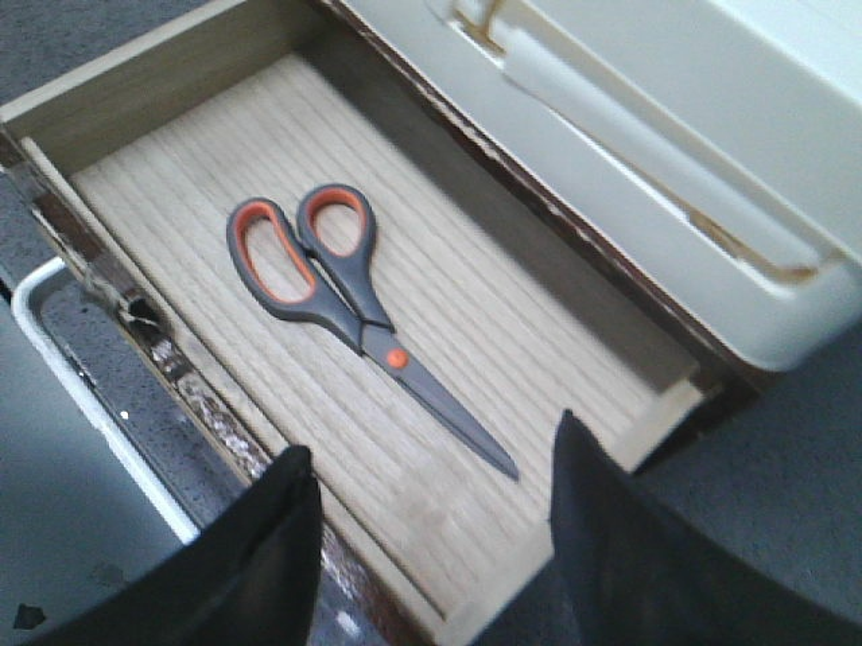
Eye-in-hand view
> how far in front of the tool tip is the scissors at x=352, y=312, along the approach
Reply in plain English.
Along the gripper's pointing direction, the scissors at x=352, y=312 lies ahead of the fingertips by 201mm.
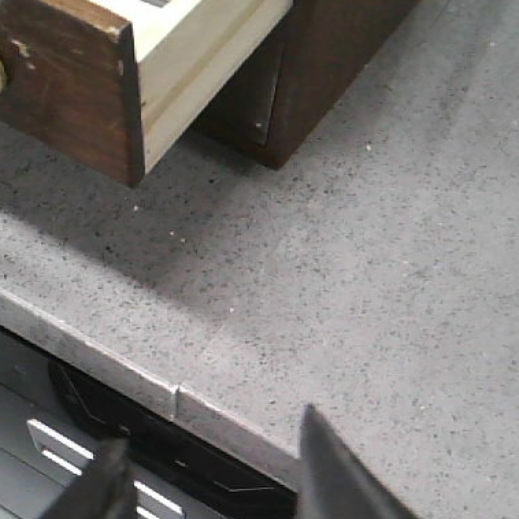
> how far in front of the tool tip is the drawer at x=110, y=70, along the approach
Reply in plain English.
Along the gripper's pointing direction, the drawer at x=110, y=70 lies ahead of the fingertips by 151mm.
